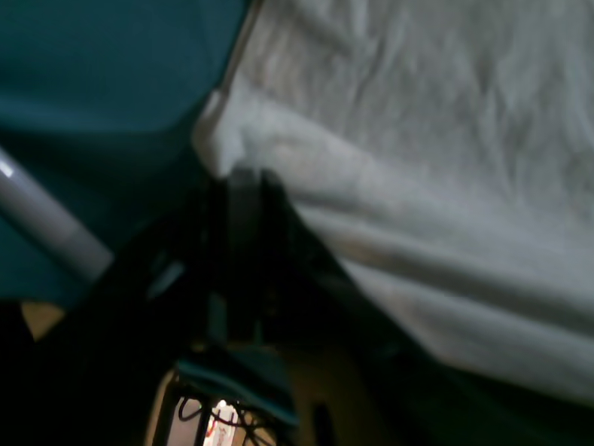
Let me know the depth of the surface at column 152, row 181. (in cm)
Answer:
16.1 centimetres
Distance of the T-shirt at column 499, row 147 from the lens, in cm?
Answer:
21.3 centimetres
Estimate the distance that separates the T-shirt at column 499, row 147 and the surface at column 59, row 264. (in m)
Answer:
0.202 metres
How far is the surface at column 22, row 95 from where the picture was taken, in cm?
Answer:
14.6 centimetres
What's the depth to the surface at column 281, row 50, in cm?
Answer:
18.4 centimetres
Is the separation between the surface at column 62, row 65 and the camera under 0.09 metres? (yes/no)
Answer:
no
